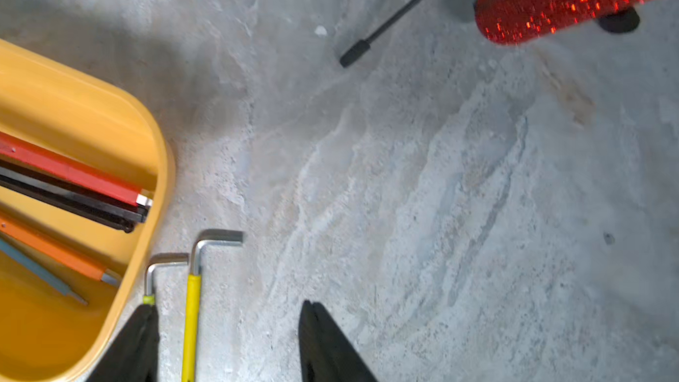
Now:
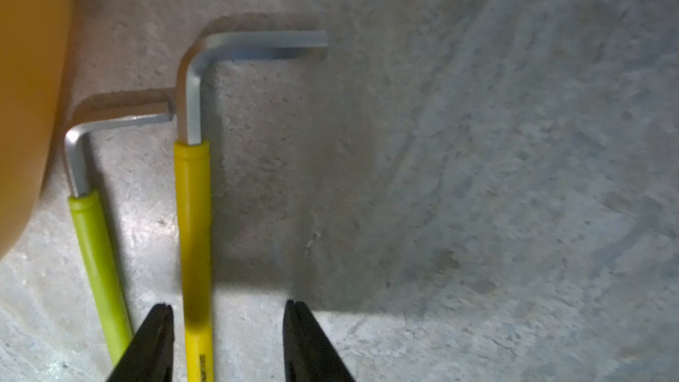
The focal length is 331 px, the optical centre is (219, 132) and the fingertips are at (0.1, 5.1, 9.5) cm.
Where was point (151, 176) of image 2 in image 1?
[176, 289]
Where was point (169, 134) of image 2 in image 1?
[186, 270]
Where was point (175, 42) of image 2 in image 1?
[192, 236]
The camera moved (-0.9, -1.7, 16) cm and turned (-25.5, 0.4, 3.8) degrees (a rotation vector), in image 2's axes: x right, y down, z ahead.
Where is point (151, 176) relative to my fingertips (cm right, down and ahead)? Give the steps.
Match in image 1: (176, 289)
Lens distortion: small, but non-square pixels can throw off triangulation
Depth by eye: about 9.3 cm
Right of the camera = (x - centre x) * depth / focal length = (151 - 219) * 9.3 / 331 = -1.9 cm
Down from the camera = (y - centre y) * depth / focal length = (176 - 132) * 9.3 / 331 = 1.2 cm
Offset = (right, down, depth) - fingertips = (-1.9, 1.2, 9.3) - (0.1, 5.1, 9.5) = (-2.0, -3.9, -0.2) cm
Between the fingers? no
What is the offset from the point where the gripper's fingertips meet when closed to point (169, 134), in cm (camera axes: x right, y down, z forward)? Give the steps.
Match in image 1: (186, 270)
Lens distortion: small, but non-square pixels can throw off triangulation
Depth by eye: about 8.9 cm
Right of the camera = (x - centre x) * depth / focal length = (169 - 219) * 8.9 / 331 = -1.3 cm
Down from the camera = (y - centre y) * depth / focal length = (134 - 132) * 8.9 / 331 = 0.1 cm
Offset = (right, down, depth) - fingertips = (-1.3, 0.1, 8.9) - (0.1, 5.1, 9.5) = (-1.4, -5.0, -0.6) cm
Between the fingers? no
